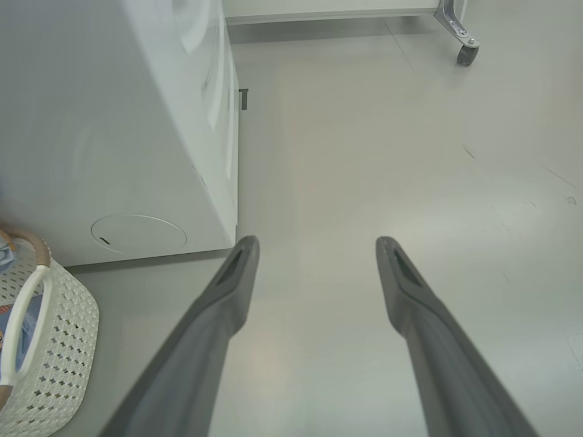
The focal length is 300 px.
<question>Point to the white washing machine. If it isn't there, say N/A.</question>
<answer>x=98, y=121</answer>
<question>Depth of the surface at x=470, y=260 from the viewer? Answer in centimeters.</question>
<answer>Approx. 45.0cm.</answer>
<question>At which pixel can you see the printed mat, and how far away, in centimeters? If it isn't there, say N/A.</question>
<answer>N/A</answer>
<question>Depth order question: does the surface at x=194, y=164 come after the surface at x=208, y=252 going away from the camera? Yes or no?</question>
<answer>No.</answer>
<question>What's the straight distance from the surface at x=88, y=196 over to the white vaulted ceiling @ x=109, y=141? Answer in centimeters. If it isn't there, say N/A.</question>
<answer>N/A</answer>
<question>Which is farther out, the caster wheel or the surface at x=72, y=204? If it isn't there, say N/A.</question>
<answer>The caster wheel.</answer>
